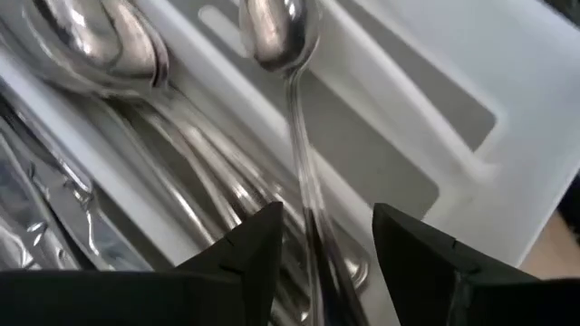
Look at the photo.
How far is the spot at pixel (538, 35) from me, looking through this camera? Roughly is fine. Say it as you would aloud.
fourteen centimetres
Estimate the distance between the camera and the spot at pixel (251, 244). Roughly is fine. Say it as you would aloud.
seven centimetres
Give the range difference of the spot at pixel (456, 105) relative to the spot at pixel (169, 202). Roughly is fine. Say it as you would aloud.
five centimetres
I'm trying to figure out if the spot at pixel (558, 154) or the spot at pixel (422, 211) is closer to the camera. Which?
the spot at pixel (558, 154)
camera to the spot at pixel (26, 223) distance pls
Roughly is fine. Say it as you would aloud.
eleven centimetres
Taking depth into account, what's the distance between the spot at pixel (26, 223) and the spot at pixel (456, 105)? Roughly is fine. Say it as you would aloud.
twenty-one centimetres
